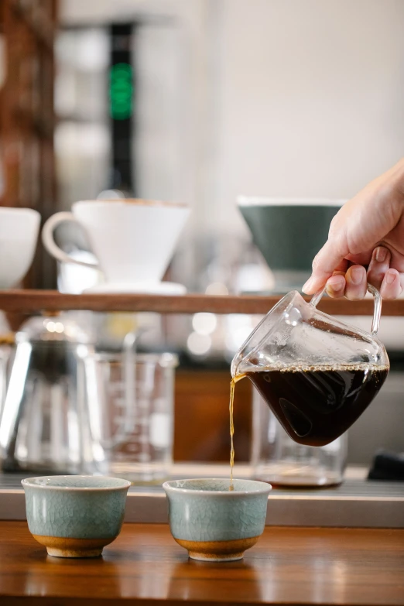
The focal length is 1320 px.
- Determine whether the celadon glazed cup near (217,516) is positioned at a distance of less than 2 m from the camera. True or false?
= True.
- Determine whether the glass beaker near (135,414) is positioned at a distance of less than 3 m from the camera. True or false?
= True.
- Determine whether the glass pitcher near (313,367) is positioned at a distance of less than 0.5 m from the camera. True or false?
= False.
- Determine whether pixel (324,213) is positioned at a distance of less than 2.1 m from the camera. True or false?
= True.
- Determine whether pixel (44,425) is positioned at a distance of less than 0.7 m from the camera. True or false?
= False.
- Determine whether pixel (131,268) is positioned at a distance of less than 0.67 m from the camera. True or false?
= False.
